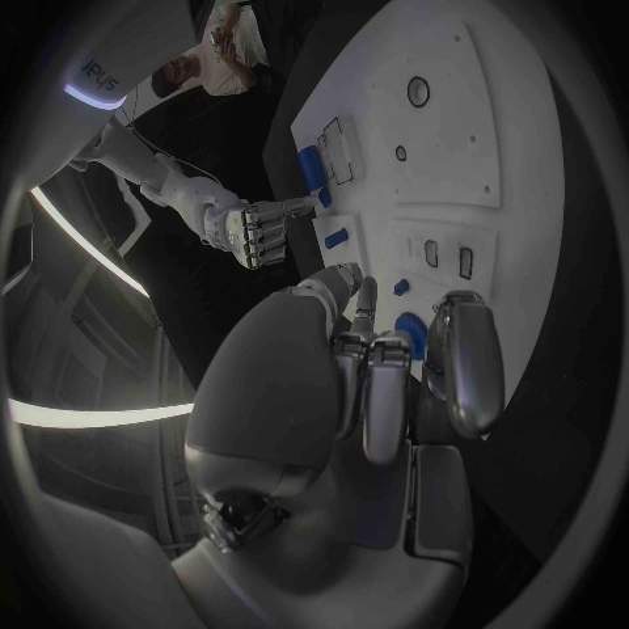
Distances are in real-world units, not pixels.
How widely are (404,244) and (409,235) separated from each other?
0.50 inches

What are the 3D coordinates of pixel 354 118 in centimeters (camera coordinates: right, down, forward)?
(4.4, -18.3, 15.4)

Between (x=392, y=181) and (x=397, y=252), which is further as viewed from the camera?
(x=397, y=252)

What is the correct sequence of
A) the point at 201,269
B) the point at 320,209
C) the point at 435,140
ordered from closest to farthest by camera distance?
1. the point at 435,140
2. the point at 320,209
3. the point at 201,269

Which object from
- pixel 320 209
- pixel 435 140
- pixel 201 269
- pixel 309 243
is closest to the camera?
pixel 435 140

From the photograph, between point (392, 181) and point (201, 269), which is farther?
point (201, 269)

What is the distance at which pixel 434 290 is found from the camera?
0.556 feet

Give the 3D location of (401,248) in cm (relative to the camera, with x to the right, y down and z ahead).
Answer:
(9.6, -6.0, 18.1)

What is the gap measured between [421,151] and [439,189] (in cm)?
3.0

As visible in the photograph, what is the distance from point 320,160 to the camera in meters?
0.242

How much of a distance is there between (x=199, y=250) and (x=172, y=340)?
50.4 centimetres

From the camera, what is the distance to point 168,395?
138.5cm

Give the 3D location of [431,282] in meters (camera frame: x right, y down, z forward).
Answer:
(0.127, -0.029, 0.170)

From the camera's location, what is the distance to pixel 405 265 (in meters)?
0.187

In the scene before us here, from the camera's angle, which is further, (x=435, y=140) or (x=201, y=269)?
(x=201, y=269)

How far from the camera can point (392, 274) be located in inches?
8.87

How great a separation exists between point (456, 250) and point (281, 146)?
16.95 inches

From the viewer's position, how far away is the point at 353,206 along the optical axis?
0.238 metres

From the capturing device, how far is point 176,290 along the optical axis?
2.711ft

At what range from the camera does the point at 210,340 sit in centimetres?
97.4

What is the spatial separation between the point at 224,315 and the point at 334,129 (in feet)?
3.253

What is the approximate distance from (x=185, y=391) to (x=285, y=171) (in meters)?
1.944

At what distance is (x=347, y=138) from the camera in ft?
0.544
